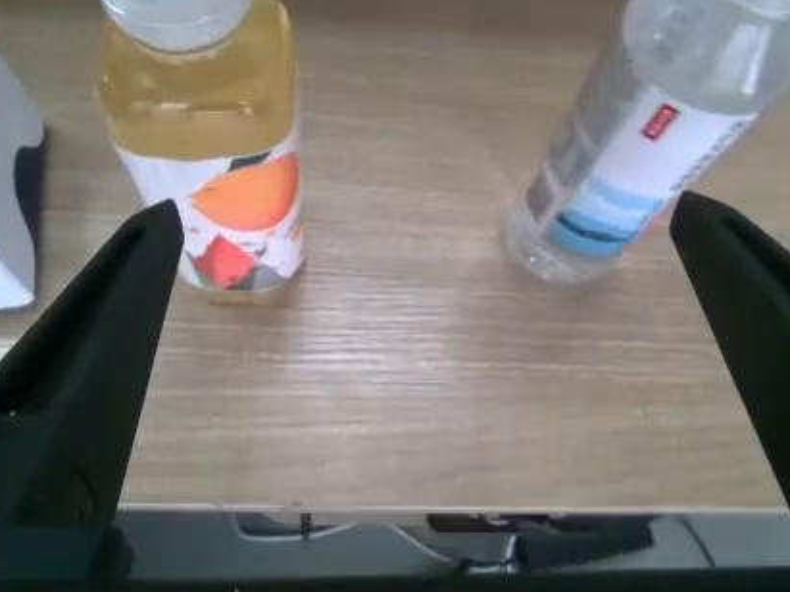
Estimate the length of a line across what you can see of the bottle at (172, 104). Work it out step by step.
Actual size ≈ 5.9 cm
Endpoints: (103, 108), (297, 97)
Size in pixels = √((297 - 103)² + (108 - 97)²) = 194 px
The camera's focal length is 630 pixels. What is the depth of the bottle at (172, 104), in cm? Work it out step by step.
Distance = focal length · actual size / size in pixels = 630 · 5.9 / 194 = 19.2 cm
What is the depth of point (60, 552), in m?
0.061
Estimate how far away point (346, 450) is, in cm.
30.0
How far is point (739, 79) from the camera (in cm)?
18.8
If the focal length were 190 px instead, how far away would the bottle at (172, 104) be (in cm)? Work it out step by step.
Distance = focal length · actual size / size in pixels = 190 · 5.9 / 194 = 5.8 cm
